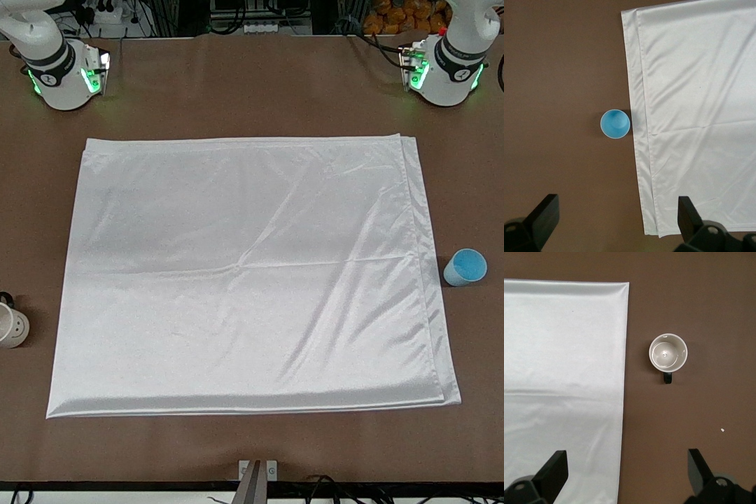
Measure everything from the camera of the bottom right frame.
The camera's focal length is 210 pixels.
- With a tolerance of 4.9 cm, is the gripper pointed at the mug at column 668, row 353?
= no
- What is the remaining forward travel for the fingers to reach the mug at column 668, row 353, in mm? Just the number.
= 431
